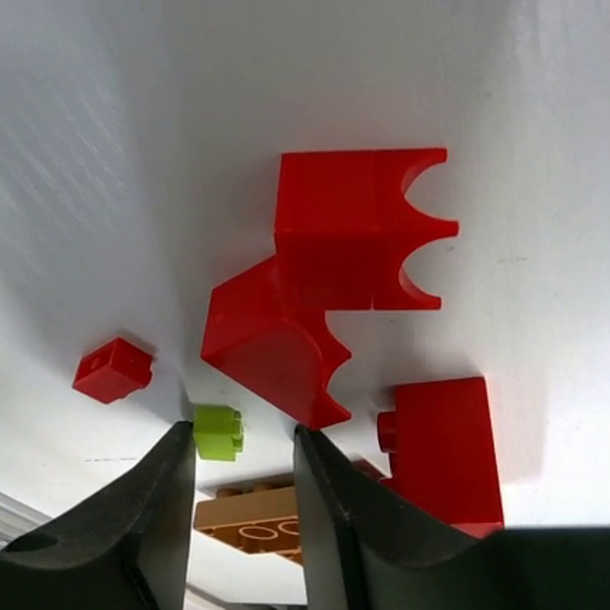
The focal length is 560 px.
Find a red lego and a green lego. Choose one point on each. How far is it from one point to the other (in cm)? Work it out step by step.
Red lego: pixel (115, 370), depth ≈ 11.7 cm
Green lego: pixel (219, 425), depth ≈ 14.1 cm
Gap across the image ≈ 2.5 cm
Depth gap = 14.1 − 11.7 = 2.4 cm
Straight-line distance = √(gap across the image² + depth gap²) = √(2.5² + 2.4²) = 3.5 cm
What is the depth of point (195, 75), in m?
0.068
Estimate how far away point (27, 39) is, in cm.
6.6
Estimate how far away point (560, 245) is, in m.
0.084
